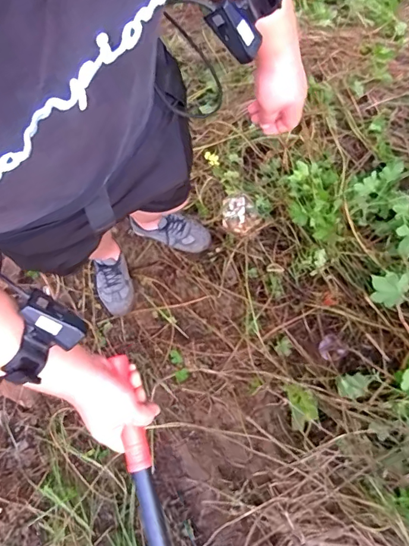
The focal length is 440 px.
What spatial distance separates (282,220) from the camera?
1208 mm

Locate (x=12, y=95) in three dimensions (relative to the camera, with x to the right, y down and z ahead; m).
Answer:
(-0.102, -0.094, 0.224)

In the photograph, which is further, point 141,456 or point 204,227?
point 204,227

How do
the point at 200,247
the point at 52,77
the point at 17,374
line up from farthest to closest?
the point at 200,247, the point at 17,374, the point at 52,77

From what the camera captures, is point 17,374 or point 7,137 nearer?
point 7,137

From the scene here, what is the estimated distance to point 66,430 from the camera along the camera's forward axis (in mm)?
1119

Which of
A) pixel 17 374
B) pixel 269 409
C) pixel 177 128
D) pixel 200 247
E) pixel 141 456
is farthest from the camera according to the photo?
pixel 200 247

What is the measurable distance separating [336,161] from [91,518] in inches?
44.04

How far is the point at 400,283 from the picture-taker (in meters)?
1.014

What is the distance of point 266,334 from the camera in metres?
1.135

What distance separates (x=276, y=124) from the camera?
2.135 ft

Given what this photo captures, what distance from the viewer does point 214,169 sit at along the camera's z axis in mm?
1296

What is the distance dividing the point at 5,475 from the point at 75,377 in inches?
33.72

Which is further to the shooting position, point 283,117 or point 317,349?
point 317,349

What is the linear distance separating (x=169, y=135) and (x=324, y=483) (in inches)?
24.76

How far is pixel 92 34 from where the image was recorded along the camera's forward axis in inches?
9.40

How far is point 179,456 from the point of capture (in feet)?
3.508

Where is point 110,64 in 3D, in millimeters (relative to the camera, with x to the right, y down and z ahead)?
(-59, -131, 269)

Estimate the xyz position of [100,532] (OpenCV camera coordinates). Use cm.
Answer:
(-24.6, 60.8, 101.4)

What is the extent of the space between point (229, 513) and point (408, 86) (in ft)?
4.083

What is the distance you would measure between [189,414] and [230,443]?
124 mm

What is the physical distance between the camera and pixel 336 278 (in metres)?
1.102

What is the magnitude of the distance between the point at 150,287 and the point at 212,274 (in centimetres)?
18.3
